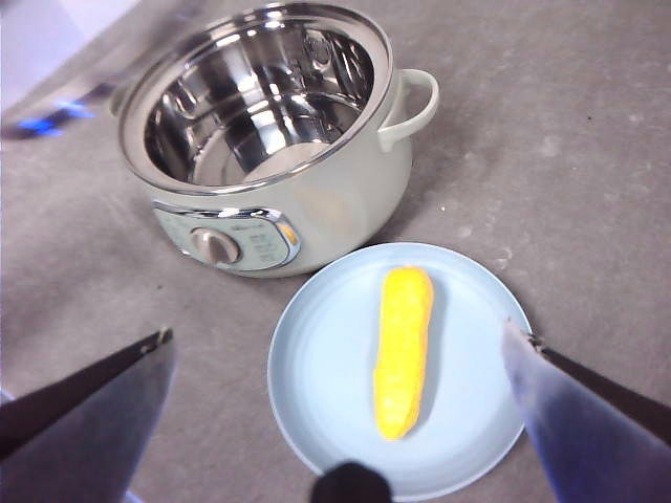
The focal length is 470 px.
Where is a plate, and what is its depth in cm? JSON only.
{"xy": [326, 389], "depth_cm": 37.1}
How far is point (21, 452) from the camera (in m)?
0.070
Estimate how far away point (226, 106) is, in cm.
49.2
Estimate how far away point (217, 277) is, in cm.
46.5
